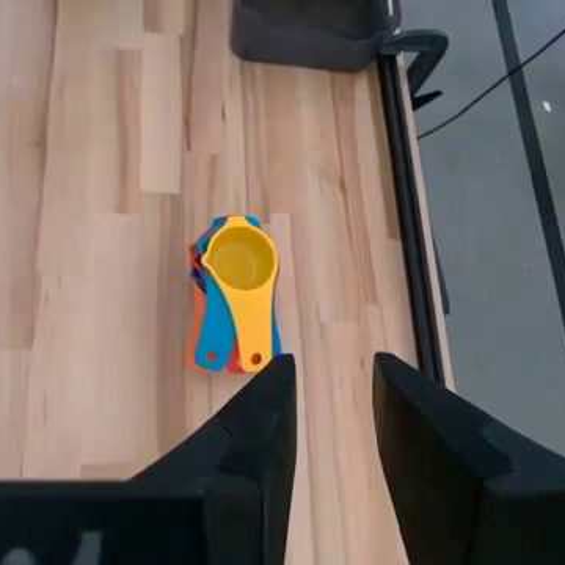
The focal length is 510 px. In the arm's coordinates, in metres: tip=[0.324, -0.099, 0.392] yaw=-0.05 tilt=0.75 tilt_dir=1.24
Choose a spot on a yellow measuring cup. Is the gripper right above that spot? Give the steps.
Yellow measuring cup: pixel (240, 258)
Spot straight below the gripper: (193, 450)
Offset right in the image ~ 0.028 m
Offset up in the image ~ 0.169 m
Image right, in the arm's axes = (cos(yaw), sin(yaw)) = (cos(-0.05), sin(-0.05)) = (0.999, -0.050)
Image up, in the arm's axes = (-sin(yaw), cos(yaw)) = (0.050, 0.999)
Move = offset right * image right + offset up * image up = 0.028 * (0.999, -0.050) + 0.169 * (0.050, 0.999) = (0.036, 0.167) m
Goal = tip + move = (0.324, -0.099) + (0.036, 0.167) = (0.360, 0.068) m
Distance to move = sqrt(0.036**2 + 0.167**2) = 0.171 m
Lined up (within 0.02 m)? 0.171 >= 0.02, so no
